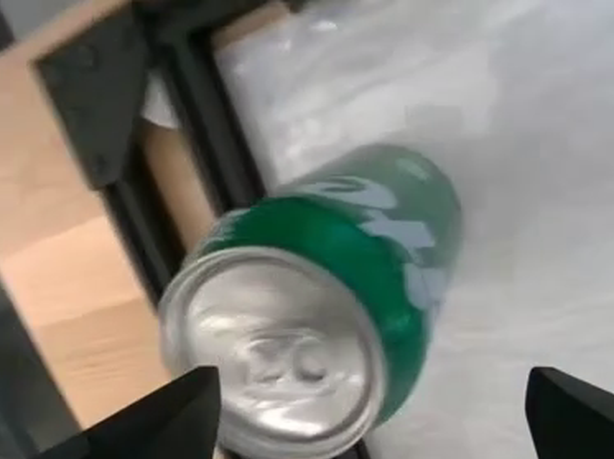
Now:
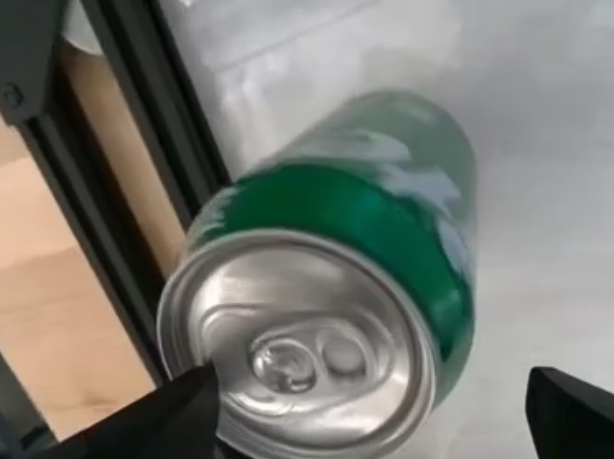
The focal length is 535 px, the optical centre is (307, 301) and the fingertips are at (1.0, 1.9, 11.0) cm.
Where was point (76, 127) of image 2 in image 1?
[149, 191]
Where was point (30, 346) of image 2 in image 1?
[92, 390]
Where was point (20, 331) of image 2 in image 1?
[85, 376]
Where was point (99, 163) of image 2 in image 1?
[166, 222]
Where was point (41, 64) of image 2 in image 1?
[123, 138]
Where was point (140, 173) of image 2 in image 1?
[202, 229]
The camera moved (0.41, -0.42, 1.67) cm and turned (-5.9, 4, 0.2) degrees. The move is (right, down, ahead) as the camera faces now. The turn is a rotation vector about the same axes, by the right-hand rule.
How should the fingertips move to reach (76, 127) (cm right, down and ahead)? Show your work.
In image 1: (149, 191)
Lens distortion: small
Corrected for the turn = (149, 191) rotated by (5.9, -4, -0.2) degrees = (102, 129)
Shift in x = 102 - 76 = 26 px
Pixels from centre = 102 - 307 = -205 px
Depth = (focal length · move right - pixels from centre · move ahead) / shift = (535 · 0.41 - (-205) · 1.67) / 26 = (219.35 - (-342.35)) / 26 = 561.7 / 26 = 21.6 cm
Right of the camera = (x - centre x) · depth / focal length = (76 - 307) · 21.6 / 535 = -9.3 cm
Down from the camera = (y - centre y) · depth / focal length = (127 - 301) · 21.6 / 535 = -7.0 cm
Offset = (right, down, depth) - fingertips = (-9.3, -7.0, 21.6) - (1.0, 1.9, 11.0) = (-10.3, -8.9, 10.6) cm
Between the fingers? no
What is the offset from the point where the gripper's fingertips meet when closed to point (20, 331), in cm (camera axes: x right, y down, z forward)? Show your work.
In image 1: (85, 376)
Lens distortion: small
Corrected for the turn = (85, 376) rotated by (5.9, -4, -0.2) degrees = (42, 323)
Shift in x = 42 - 20 = 22 px
Pixels from centre = 42 - 307 = -265 px
Depth = (focal length · move right - pixels from centre · move ahead) / shift = (535 · 0.41 - (-265) · 1.67) / 22 = (219.35 - (-442.55)) / 22 = 661.9 / 22 = 30.1 cm
Right of the camera ≈ -16.3 cm
Down from the camera ≈ 1.7 cm
Offset = (right, down, depth) - fingertips = (-16.3, 1.7, 30.1) - (1.0, 1.9, 11.0) = (-17.3, -0.2, 19.1) cm
Between the fingers? no
